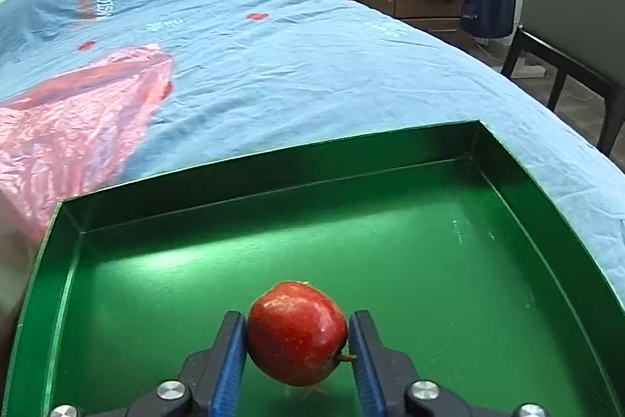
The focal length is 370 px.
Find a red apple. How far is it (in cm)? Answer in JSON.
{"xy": [295, 324], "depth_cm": 10.7}
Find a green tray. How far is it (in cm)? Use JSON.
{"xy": [424, 227], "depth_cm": 20.7}
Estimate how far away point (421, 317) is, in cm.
17.0
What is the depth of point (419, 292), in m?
0.180
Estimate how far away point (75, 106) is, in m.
0.370
